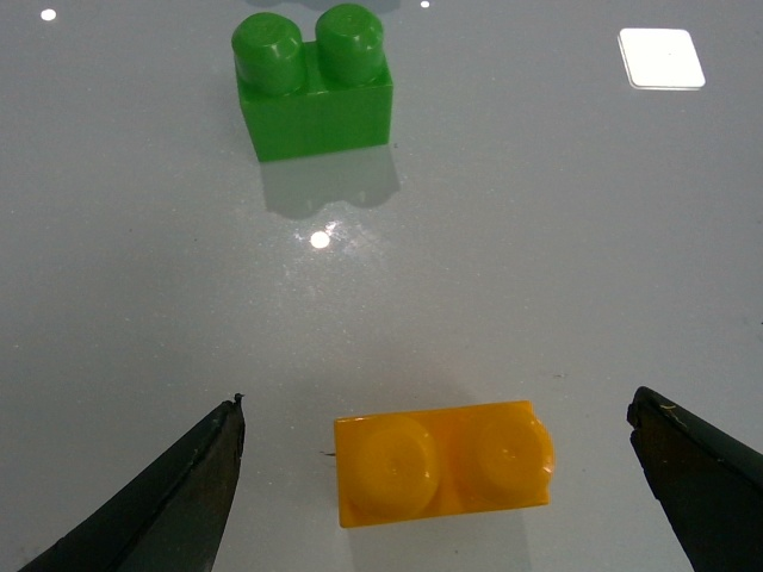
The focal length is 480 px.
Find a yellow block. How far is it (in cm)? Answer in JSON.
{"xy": [444, 462], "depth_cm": 13.4}
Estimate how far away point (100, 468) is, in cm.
17.5
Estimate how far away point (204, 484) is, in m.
0.081
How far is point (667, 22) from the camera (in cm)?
28.0
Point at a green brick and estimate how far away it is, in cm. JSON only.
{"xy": [314, 84], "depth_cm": 19.4}
